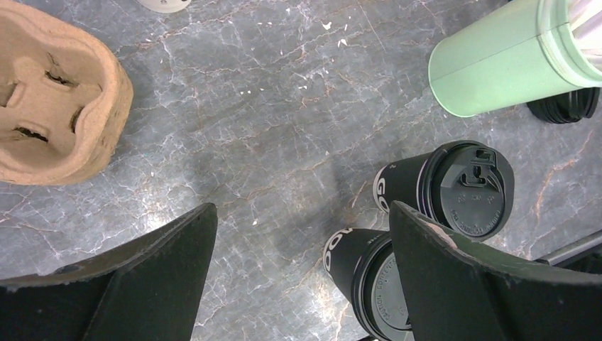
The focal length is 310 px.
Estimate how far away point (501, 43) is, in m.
0.286
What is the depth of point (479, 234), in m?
0.249
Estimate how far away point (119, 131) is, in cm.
23.4
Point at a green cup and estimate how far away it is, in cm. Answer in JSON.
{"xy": [510, 62], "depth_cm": 28.2}
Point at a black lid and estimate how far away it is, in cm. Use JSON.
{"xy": [473, 179], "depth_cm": 25.2}
